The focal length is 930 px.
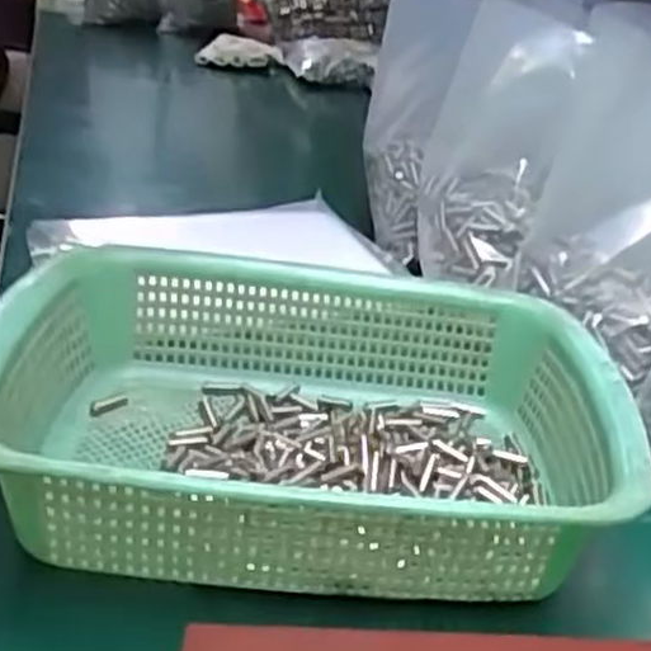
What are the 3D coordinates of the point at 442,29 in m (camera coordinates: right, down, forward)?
(0.097, -0.242, 0.774)

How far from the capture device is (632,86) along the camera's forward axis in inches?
22.75

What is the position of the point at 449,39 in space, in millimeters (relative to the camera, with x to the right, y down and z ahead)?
(102, -233, 768)

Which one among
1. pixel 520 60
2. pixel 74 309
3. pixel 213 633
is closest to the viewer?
pixel 213 633

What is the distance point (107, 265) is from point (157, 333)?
6.16 inches

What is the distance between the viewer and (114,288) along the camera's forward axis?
0.532 meters

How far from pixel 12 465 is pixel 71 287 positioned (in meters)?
0.181

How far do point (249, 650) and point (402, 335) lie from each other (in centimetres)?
37.7

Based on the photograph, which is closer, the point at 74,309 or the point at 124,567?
the point at 124,567

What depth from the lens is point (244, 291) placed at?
684mm

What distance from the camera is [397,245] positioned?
789mm

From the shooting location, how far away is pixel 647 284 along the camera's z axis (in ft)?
1.910

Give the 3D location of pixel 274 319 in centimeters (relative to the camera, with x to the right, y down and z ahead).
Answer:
(-3.6, -0.4, 68.4)

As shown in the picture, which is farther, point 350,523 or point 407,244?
point 407,244

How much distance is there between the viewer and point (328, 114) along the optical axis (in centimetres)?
140.1

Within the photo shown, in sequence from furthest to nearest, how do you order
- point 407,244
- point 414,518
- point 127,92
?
point 127,92, point 407,244, point 414,518

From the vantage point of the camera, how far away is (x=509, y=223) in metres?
0.670

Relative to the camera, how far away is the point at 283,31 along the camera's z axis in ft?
5.026

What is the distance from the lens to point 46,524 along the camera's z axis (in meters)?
0.376

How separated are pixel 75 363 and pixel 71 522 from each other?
0.150 m

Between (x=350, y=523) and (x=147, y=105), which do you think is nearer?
(x=350, y=523)

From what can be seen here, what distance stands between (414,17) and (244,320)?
30.8 cm

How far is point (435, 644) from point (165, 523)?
0.381 feet
